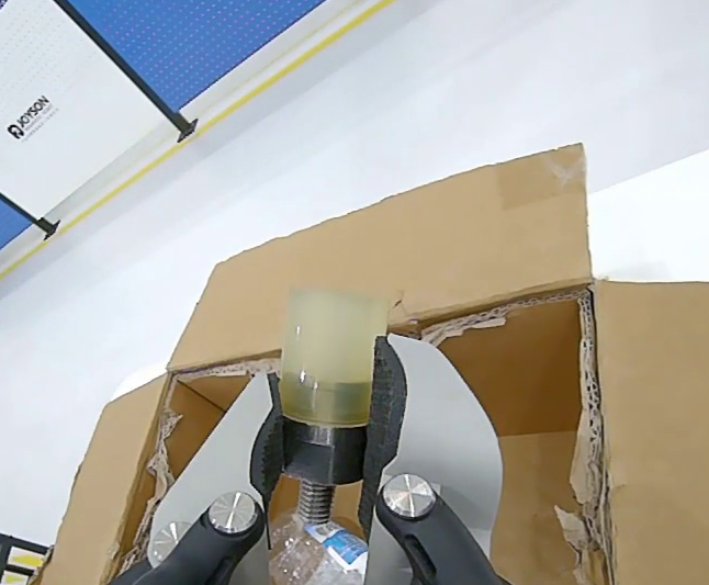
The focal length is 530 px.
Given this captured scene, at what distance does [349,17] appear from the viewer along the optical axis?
9.408 feet

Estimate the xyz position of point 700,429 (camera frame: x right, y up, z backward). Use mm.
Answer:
(134, -53, -197)

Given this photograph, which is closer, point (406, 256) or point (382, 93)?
point (406, 256)

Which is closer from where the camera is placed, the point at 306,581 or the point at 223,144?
the point at 306,581

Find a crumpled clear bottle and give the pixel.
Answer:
[310,573]

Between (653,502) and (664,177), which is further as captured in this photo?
(664,177)

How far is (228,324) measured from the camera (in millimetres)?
396

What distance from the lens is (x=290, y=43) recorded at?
297.3 cm

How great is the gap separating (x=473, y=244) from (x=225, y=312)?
0.202 metres

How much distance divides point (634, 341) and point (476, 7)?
7.669ft

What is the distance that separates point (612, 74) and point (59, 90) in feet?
9.473

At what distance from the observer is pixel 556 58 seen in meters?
1.775

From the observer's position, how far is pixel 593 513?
0.671 ft

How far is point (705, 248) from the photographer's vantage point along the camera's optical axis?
39.7 centimetres

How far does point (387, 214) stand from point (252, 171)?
7.402 ft

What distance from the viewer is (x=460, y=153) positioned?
5.816ft

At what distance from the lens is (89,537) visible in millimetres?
351

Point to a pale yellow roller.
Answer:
(327, 336)

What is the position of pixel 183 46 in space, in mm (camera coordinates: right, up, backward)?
(-929, 1295, -2931)
